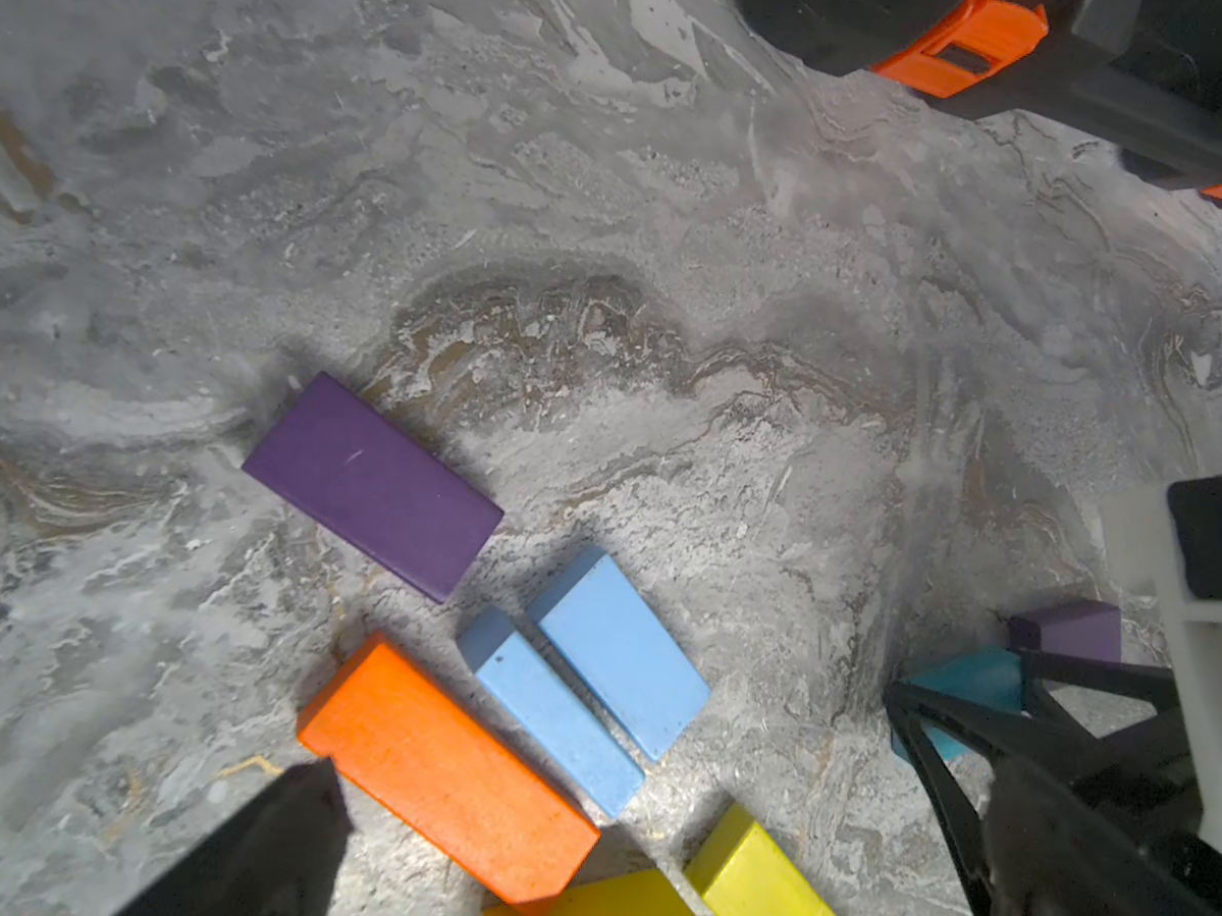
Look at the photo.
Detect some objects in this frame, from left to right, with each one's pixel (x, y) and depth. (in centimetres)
purple block: [332, 456], 17.3 cm
light blue block: [502, 660], 17.8 cm
light blue block: [598, 623], 20.4 cm
light blue block: [991, 678], 27.9 cm
purple block: [1079, 629], 31.0 cm

